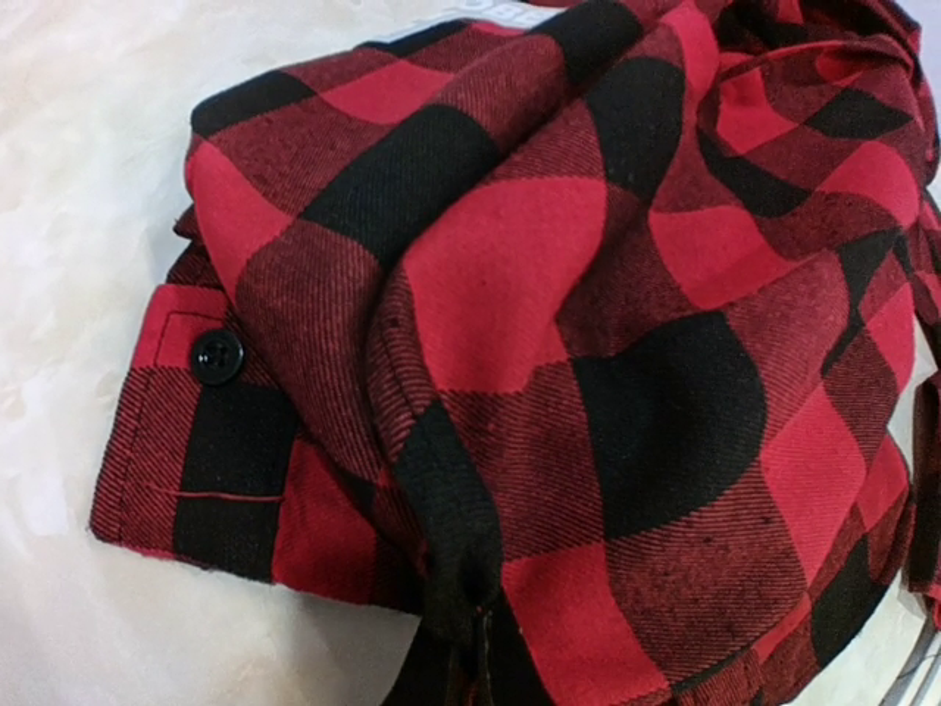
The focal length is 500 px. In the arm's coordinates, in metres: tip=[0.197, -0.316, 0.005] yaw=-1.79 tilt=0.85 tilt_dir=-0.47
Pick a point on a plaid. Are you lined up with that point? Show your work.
Plaid: pixel (569, 493)
Going straight down, the gripper lands at: (460, 601)
Error right in the image ≈ 0.015 m
Error up in the image ≈ 0.022 m
Image right, in the arm's axes = (cos(yaw), sin(yaw)) = (cos(-1.79), sin(-1.79)) = (-0.217, -0.976)
Image up, in the arm's axes = (-sin(yaw), cos(yaw)) = (0.976, -0.217)
Move = error right · image right + error up · image up = 0.015 · (-0.217, -0.976) + 0.022 · (0.976, -0.217) = (0.018, -0.019) m
Goal = tip + move = (0.197, -0.316) + (0.018, -0.019) = (0.215, -0.335) m
Distance to move = √(0.018² + (-0.019)²) = 0.026 m
Lined up (within 0.02 m)? 0.026 ≥ 0.02, so no
